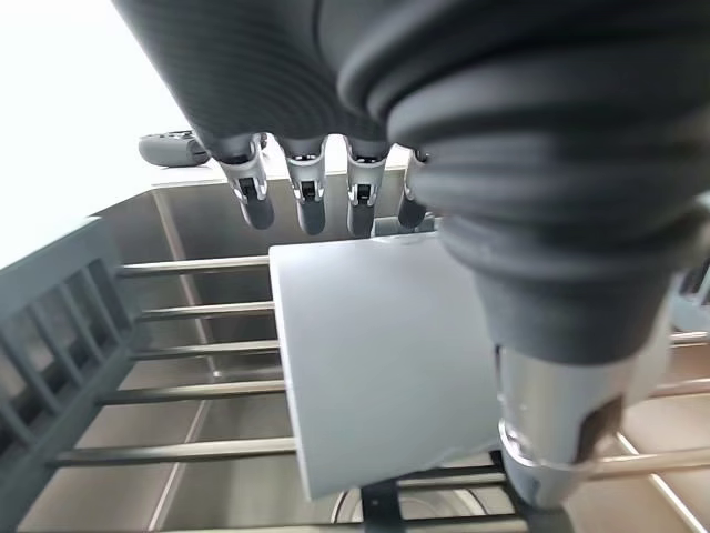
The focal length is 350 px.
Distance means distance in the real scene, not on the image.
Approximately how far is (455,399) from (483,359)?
0.66 inches

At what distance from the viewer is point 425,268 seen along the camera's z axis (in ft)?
0.454

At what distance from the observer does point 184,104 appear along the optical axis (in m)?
0.081

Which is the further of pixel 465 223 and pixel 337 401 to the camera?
pixel 337 401

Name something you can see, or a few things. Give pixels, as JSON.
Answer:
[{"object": "cup", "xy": [377, 355]}]

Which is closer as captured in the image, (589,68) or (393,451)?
(589,68)

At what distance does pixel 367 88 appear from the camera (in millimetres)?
61

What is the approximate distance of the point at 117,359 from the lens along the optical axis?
26.2 cm

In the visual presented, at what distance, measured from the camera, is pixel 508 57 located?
0.046 m

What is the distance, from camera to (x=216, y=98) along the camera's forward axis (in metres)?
0.079

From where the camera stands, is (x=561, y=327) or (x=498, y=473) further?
(x=498, y=473)

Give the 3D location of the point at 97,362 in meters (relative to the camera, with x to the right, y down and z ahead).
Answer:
(-0.183, 0.053, 0.243)

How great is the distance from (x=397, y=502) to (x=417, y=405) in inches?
1.73

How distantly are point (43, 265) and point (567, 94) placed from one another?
259 millimetres

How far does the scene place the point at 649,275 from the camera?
53mm

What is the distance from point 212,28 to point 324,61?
2.0cm

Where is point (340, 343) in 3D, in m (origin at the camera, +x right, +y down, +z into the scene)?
(-0.007, 0.020, 0.123)

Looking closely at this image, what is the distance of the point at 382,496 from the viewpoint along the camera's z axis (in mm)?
127
